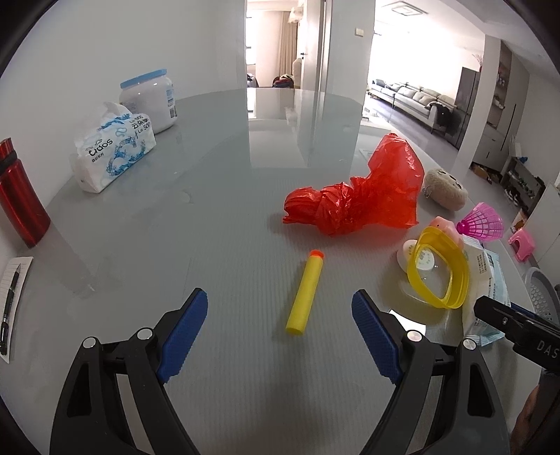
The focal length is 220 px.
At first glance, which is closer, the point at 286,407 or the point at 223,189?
the point at 286,407

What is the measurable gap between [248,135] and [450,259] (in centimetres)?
37.8

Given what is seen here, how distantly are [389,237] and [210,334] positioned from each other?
18.9cm

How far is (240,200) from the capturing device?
0.236 m

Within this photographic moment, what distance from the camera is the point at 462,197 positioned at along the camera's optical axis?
0.211 meters

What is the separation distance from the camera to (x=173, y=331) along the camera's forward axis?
0.238ft

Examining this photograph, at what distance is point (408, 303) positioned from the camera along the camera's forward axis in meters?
0.152

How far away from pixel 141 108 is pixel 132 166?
16.9 cm

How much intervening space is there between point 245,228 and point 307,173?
129mm

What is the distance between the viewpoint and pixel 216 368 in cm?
11.8

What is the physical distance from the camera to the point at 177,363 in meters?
0.068

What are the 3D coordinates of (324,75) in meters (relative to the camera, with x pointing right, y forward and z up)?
(0.440, 1.683, 1.595)

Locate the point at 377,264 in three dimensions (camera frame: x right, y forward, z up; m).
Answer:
(0.089, 0.181, -0.027)

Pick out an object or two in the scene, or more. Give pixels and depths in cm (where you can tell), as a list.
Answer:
- yellow foam dart [305, 293]: 14.6 cm
- white jar [151, 102]: 34.7 cm
- crumpled red plastic bag [357, 199]: 18.0 cm
- yellow plastic ring [437, 268]
- tissue pack [111, 150]: 24.7 cm
- red bottle [19, 193]

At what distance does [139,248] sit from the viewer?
184 millimetres

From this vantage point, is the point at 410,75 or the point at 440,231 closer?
the point at 440,231

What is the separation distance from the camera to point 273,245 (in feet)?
0.633

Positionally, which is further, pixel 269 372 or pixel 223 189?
pixel 223 189
